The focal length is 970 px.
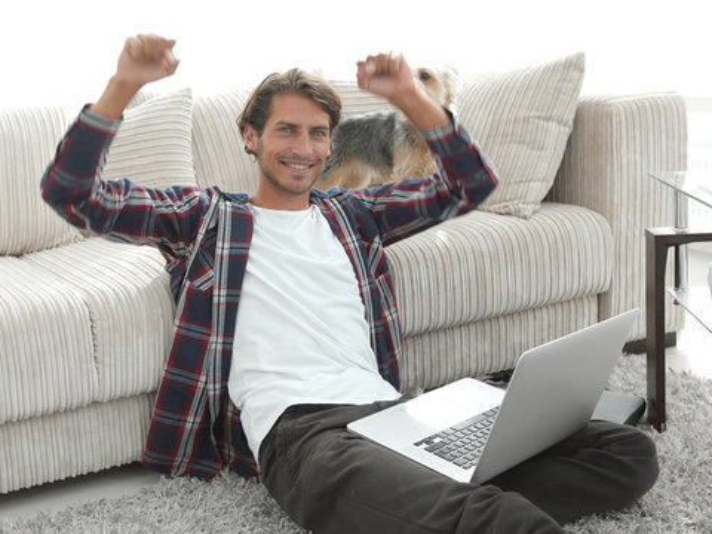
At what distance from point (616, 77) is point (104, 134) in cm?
284

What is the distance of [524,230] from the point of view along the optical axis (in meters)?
2.29

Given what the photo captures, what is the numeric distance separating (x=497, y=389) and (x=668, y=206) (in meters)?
1.03

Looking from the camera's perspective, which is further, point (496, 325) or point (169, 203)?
point (496, 325)

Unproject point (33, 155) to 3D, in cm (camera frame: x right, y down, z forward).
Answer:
(-74, -26, 222)

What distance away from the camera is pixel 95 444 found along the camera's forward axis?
1834mm

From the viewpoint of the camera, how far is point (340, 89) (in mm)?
2566

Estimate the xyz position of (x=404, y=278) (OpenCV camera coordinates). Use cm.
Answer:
(10, 2, 210)

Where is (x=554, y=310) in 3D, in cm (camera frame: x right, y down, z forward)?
(49, 11, 241)

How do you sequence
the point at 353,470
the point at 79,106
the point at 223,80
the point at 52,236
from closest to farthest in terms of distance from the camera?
1. the point at 353,470
2. the point at 52,236
3. the point at 79,106
4. the point at 223,80

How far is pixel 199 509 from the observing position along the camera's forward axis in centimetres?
169

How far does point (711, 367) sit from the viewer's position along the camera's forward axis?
8.00ft

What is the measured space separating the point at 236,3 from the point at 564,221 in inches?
59.4

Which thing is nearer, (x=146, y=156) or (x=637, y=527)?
(x=637, y=527)

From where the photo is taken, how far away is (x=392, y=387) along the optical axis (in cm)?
176

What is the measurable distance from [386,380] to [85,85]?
5.46 ft

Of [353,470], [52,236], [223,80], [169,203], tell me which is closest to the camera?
[353,470]

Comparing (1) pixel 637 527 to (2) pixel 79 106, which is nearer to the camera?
(1) pixel 637 527

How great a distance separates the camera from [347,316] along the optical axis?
1.76 meters

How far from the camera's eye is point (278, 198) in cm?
180

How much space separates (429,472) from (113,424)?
2.34 feet

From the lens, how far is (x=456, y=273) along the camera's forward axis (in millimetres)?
2169

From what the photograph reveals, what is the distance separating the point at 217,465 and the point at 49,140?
3.03 feet
